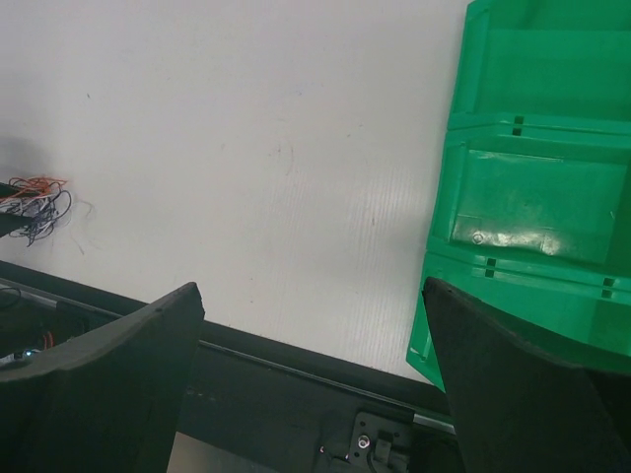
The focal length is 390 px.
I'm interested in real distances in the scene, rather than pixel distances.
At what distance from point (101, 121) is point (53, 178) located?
0.387 ft

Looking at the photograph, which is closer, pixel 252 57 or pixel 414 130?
pixel 414 130

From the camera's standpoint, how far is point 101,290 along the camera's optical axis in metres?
0.556

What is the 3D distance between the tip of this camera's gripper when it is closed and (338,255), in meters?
0.302

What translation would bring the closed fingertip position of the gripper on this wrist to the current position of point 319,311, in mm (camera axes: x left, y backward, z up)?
(-5, -312, -66)

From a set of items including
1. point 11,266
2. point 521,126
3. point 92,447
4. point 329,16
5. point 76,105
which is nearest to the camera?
point 92,447

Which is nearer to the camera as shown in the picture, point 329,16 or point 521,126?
point 521,126

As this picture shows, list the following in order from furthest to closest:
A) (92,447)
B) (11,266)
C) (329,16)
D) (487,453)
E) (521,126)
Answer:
(11,266) → (329,16) → (521,126) → (487,453) → (92,447)

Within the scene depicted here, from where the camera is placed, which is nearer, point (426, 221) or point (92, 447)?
point (92, 447)

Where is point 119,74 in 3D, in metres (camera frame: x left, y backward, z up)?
(0.267, -0.517, 0.227)

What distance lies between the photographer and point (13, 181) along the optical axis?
58.8 cm

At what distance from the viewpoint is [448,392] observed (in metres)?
0.126

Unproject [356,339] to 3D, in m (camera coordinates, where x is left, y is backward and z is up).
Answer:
(-0.047, -0.452, -0.115)

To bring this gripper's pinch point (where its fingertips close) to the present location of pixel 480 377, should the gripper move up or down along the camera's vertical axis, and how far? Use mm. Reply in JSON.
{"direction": "down", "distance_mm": 18}

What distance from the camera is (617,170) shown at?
1.184 feet

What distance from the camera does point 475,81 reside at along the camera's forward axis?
355mm

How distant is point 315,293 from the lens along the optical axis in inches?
18.18

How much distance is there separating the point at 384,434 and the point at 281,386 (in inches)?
5.29

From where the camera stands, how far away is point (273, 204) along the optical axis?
46.8cm

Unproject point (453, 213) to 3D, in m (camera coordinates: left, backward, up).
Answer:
(-0.131, -0.369, 0.027)

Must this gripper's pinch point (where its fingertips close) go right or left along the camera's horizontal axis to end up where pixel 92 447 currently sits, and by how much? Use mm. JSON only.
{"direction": "left", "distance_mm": 43}

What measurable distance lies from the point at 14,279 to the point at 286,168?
49.2 cm

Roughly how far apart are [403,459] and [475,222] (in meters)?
0.271

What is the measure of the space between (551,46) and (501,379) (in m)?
0.402

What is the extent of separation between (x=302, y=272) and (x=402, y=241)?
4.89 inches

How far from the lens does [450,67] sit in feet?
1.310

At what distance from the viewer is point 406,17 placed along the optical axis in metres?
0.407
